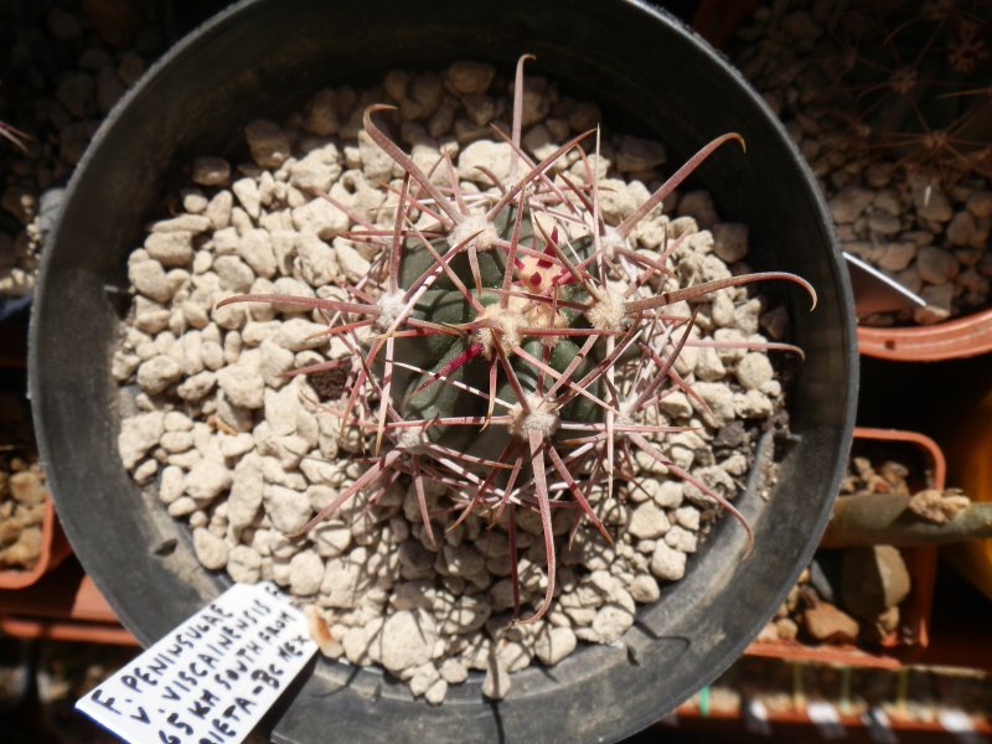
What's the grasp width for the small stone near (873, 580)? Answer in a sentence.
Side to side, the width of the small stone near (873, 580) is about 1.2 cm.
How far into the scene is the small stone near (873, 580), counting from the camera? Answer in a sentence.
Seen from the camera, the small stone near (873, 580) lies at a depth of 18.3 cm.
